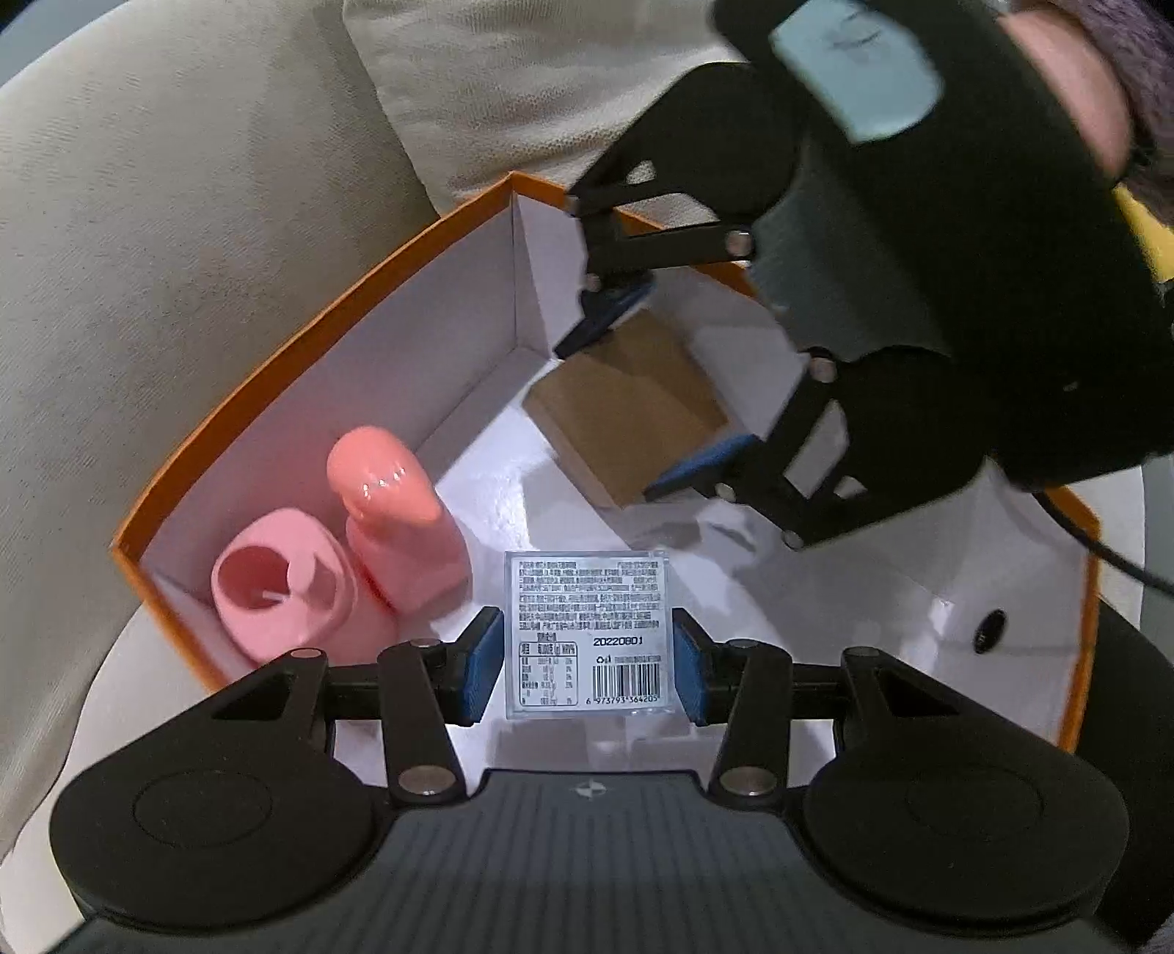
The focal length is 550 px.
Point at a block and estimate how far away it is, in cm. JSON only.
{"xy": [630, 408], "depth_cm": 19.7}
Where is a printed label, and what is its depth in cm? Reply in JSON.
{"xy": [587, 635], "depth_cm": 12.7}
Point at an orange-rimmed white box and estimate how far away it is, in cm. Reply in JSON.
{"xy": [308, 344], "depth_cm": 16.4}
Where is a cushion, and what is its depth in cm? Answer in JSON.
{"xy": [513, 88], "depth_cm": 22.4}
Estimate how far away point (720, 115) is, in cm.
10.1
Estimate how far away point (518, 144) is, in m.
0.246
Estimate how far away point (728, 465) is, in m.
0.163
